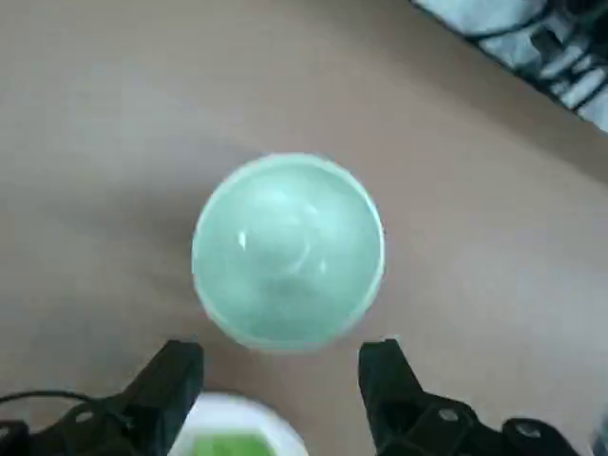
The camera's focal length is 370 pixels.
Quick one: depth of the pale green bowl seen at (288, 249)? (Unit: cm) Tell me briefly.
=> I'd say 26.8 cm.
If you stretched a string from point (359, 158) straight to the pale green bowl seen at (288, 249), how long would it be? (Unit: cm) Tell me briefly.
=> roughly 8.9 cm
Let me know the depth of point (274, 133). (Unit: cm) Tell me briefly.
=> Roughly 26.6 cm.
Point (154, 235) is how far from point (274, 133)? (Unit: cm) Tell me briefly.
=> Somewhere around 11.1 cm.
Please report the distance between the lens and point (175, 131). (Unit: cm) Tell me briefly.
=> It's about 25.0 cm away.
